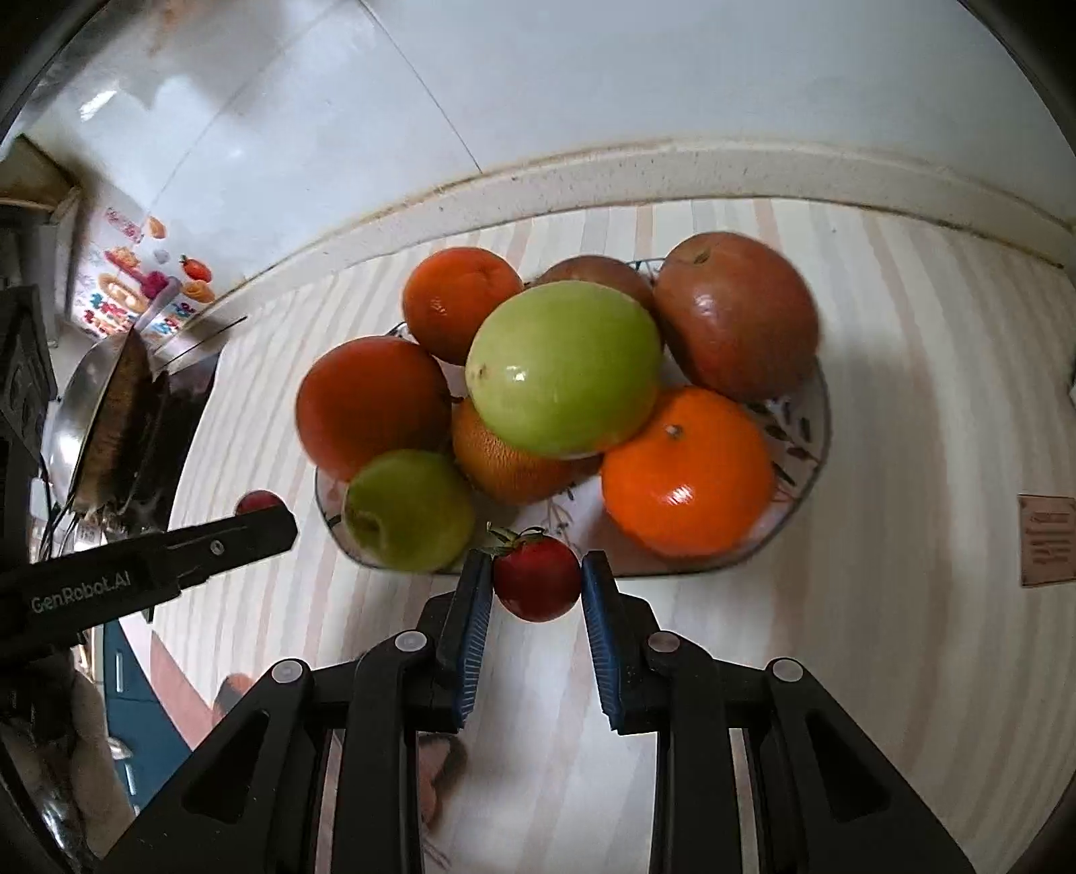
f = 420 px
Question: Please check if the green fruit seen at column 565, row 362's width goes beyond 3cm. Yes or no?
Answer: yes

Question: The fruit plate seen at column 793, row 423 to the green fruit seen at column 565, row 362, how far?
Answer: 11cm

Question: Which of these two is further from the camera: the fruit plate seen at column 793, row 423, the green fruit seen at column 565, row 362?
Answer: the fruit plate

